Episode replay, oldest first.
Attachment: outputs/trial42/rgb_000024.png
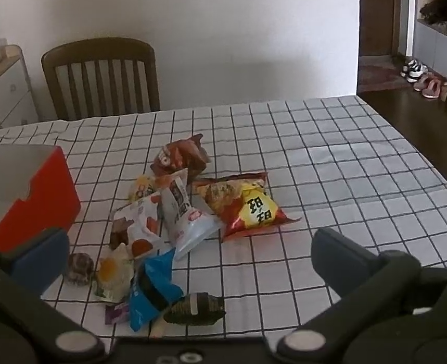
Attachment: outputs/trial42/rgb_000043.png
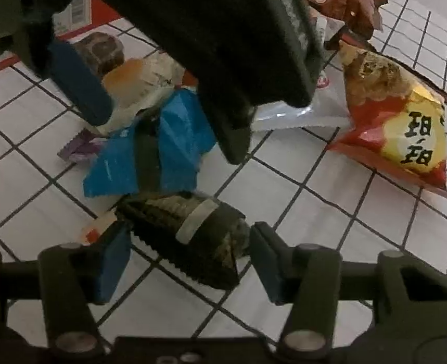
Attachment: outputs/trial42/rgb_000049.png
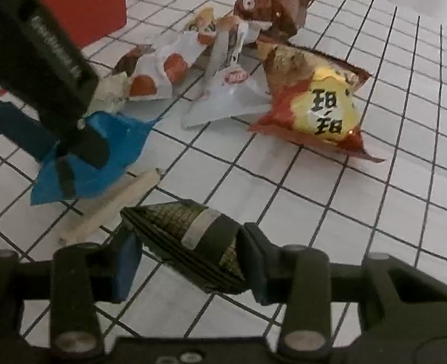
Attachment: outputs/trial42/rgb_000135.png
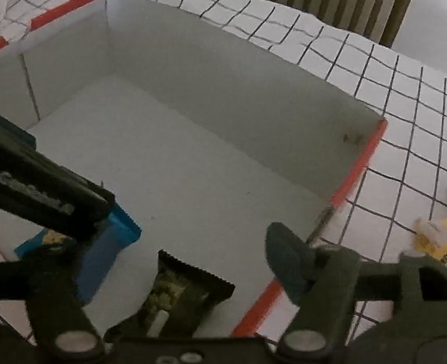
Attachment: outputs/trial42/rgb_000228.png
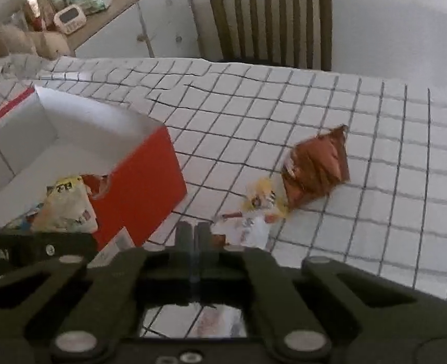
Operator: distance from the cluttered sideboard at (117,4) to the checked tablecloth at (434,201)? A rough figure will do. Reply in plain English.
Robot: ~918 mm
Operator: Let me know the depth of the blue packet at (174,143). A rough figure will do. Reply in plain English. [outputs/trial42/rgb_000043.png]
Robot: Estimated at 176 mm.
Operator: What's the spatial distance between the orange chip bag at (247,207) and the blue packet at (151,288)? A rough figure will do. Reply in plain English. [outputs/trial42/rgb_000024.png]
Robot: They're about 142 mm apart.
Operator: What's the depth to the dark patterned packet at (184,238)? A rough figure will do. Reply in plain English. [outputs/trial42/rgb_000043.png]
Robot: 150 mm.
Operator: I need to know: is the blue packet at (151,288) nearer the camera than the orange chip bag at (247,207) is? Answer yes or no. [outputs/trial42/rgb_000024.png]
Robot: yes
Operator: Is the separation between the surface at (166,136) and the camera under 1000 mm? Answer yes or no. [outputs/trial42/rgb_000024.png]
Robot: yes
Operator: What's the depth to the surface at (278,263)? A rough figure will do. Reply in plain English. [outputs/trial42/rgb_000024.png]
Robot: 433 mm.
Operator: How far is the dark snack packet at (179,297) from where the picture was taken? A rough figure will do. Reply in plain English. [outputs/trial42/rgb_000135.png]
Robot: The depth is 228 mm.
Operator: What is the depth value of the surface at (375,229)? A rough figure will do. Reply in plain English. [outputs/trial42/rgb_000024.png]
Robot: That's 461 mm.
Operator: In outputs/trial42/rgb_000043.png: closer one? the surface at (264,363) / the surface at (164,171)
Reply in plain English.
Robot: Closer: the surface at (264,363)
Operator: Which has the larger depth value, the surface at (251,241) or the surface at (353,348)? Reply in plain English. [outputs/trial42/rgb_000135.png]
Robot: The surface at (251,241) is farther.
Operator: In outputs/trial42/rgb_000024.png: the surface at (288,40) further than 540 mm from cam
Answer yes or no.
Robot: yes
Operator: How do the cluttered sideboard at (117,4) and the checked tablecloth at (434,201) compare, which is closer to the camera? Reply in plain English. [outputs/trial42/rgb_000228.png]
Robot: I'd say the checked tablecloth.
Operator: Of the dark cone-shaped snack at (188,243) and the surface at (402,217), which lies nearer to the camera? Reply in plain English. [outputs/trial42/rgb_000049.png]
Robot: Going with the dark cone-shaped snack at (188,243).
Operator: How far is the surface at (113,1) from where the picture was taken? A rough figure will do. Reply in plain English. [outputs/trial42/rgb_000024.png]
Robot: Maybe 1171 mm.
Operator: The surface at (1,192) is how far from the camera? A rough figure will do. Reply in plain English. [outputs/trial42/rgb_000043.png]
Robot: The depth is 191 mm.
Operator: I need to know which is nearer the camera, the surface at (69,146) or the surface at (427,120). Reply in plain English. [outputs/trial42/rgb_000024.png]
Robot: The surface at (69,146), by the look of it.
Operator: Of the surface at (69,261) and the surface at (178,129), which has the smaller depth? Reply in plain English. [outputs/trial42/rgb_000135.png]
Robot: The closer one is the surface at (69,261).
